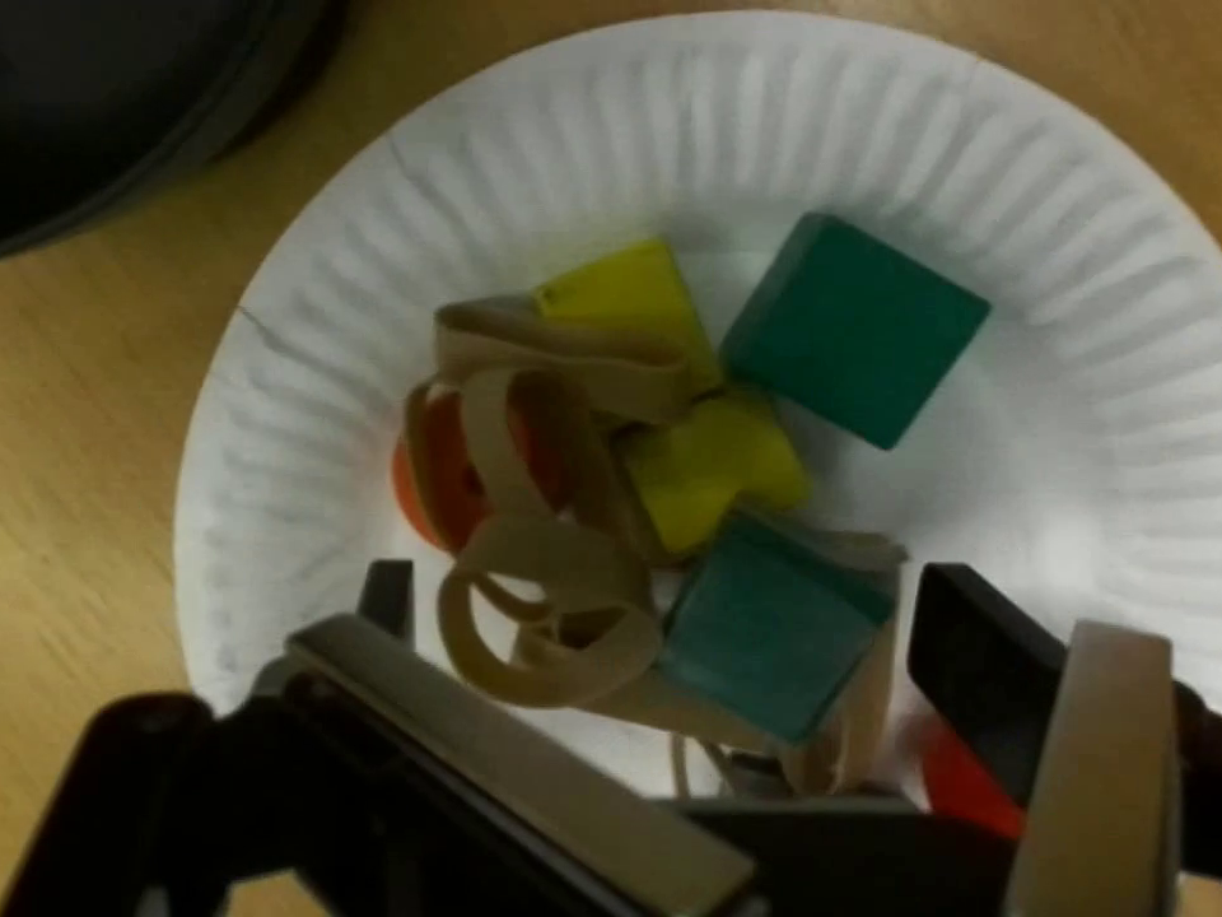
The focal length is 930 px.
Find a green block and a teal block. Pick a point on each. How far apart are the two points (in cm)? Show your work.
Green block: pixel (857, 336), depth ≈ 16.9 cm
Teal block: pixel (779, 628), depth ≈ 16.5 cm
Difference across the image ≈ 5.4 cm
Depth difference = 16.9 - 16.5 = 0.4 cm
Straight-line distance = √(difference across the image² + depth difference²) = √(5.4² + 0.4²) = 5.4 cm
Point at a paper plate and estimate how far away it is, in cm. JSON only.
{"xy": [768, 116], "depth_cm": 18.2}
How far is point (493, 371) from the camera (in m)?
0.173
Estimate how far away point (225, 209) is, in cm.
20.5
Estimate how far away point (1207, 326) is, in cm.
17.5
